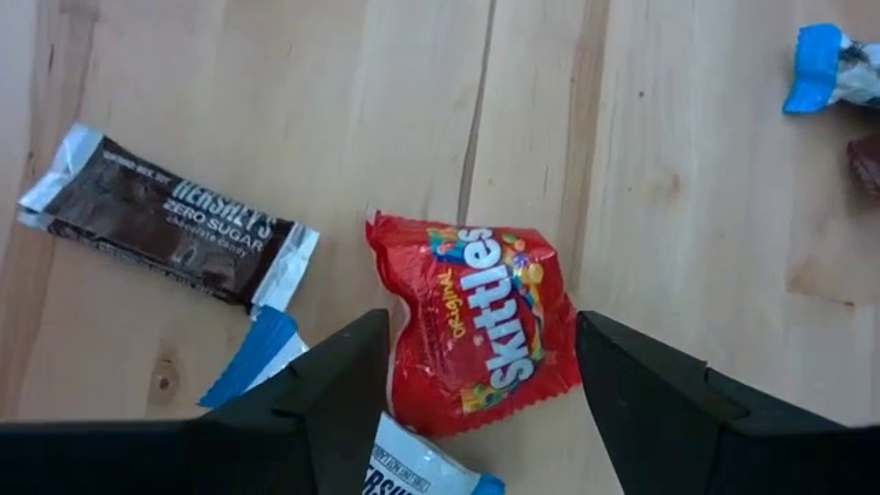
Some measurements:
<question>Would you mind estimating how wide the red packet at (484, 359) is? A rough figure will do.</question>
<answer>5 cm</answer>
